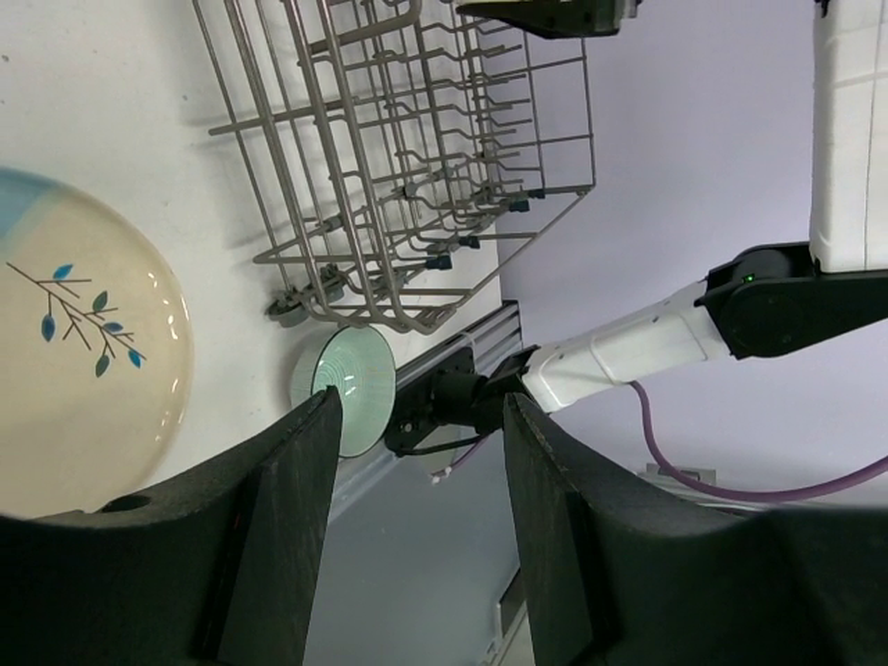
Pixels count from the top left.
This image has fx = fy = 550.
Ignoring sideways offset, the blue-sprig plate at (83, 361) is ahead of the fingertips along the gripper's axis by 4 inches.
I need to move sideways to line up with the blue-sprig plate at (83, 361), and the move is 8 inches left.
